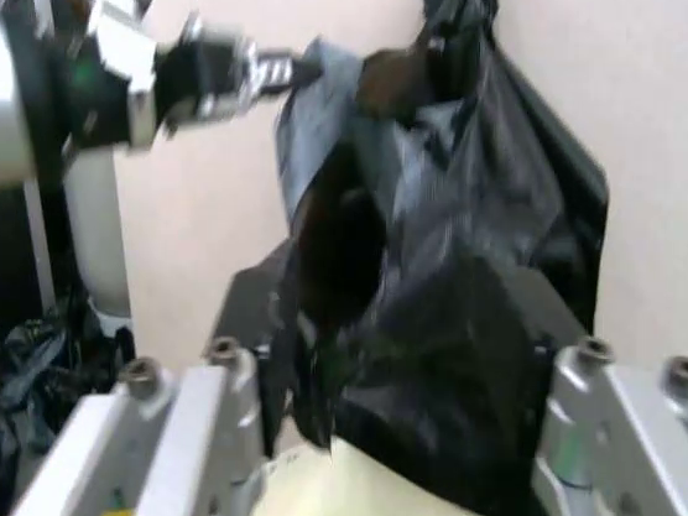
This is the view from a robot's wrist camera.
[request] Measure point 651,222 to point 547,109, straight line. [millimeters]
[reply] approximately 134 mm
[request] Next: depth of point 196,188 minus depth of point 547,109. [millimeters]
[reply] approximately 241 mm
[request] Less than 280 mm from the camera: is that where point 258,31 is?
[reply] no
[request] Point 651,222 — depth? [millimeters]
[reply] approximately 400 mm
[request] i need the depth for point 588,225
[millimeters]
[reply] approximately 364 mm
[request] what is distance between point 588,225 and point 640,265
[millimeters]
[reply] approximately 97 mm
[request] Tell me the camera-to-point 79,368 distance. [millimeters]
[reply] approximately 984 mm
